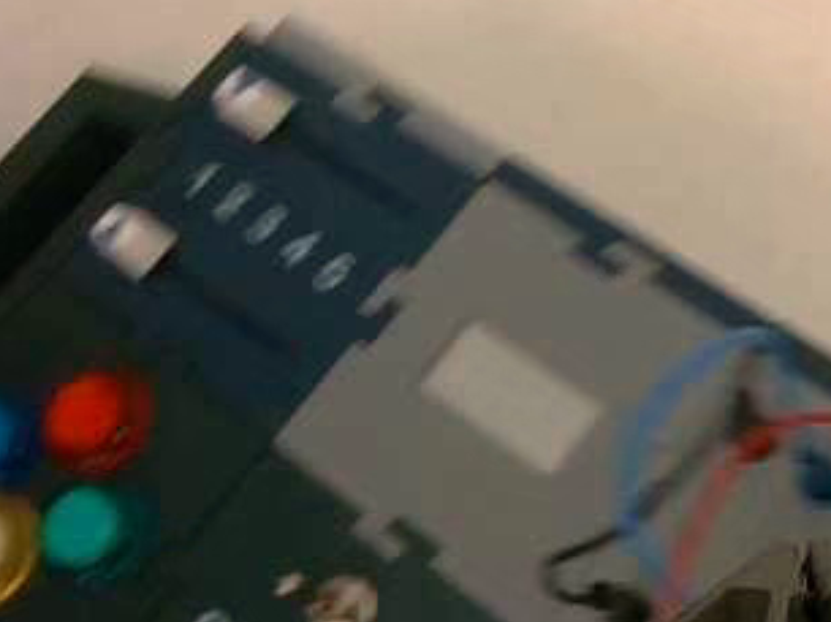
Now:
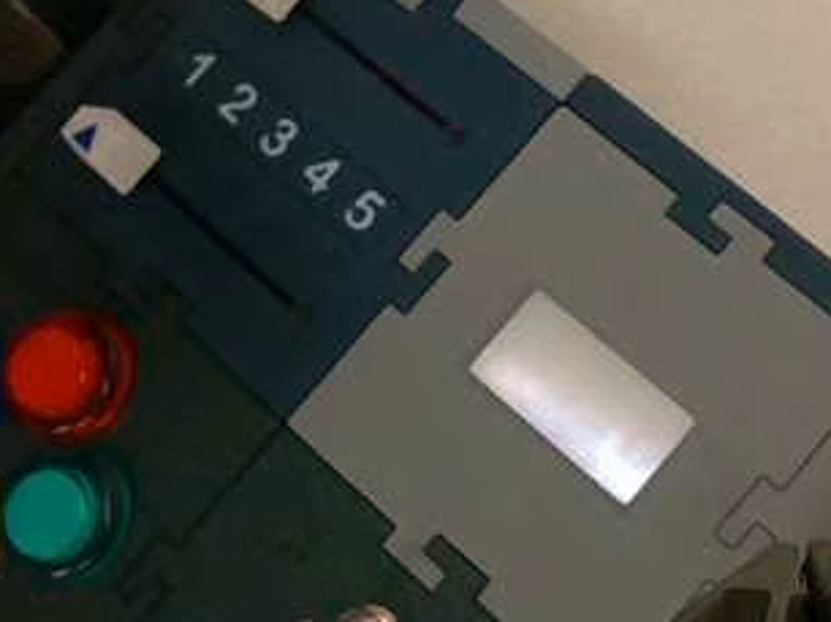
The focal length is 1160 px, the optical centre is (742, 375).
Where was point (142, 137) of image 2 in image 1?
[160, 226]
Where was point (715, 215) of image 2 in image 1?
[612, 249]
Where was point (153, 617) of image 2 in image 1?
[163, 607]
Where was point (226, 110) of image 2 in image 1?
[224, 206]
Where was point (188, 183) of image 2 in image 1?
[193, 263]
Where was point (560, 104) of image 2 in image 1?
[486, 180]
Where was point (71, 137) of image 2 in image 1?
[101, 234]
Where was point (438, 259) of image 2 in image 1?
[392, 304]
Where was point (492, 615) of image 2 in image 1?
[443, 577]
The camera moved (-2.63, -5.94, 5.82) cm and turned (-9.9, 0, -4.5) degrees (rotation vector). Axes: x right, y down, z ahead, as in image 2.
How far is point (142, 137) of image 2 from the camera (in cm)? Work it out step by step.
Match in image 1: (160, 226)
Lens distortion: small
With the camera's turn undone = (160, 226) rotated by (9.9, 0, 4.5) degrees = (158, -32)
Parallax in y = -32 - 137 = -169 px
Pixels from centre = -32 - 375 = -407 px
Depth = (focal length * move down - pixels from centre * move ahead) / parallax = (1160 * (-5.94) - (-407) * 5.82) / (-169) = (-6890.4 - (-2368.74)) / (-169) = -4521.66 / (-169) = 26.8 cm
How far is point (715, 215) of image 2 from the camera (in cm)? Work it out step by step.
Match in image 1: (612, 249)
Lens distortion: small
With the camera's turn undone = (612, 249) rotated by (9.9, 0, 4.5) degrees = (626, 30)
Parallax in y = 30 - 215 = -185 px
Pixels from centre = 30 - 375 = -345 px
Depth = (focal length * move down - pixels from centre * move ahead) / parallax = (1160 * (-5.94) - (-345) * 5.82) / (-185) = (-6890.4 - (-2007.9)) / (-185) = -4882.5 / (-185) = 26.4 cm
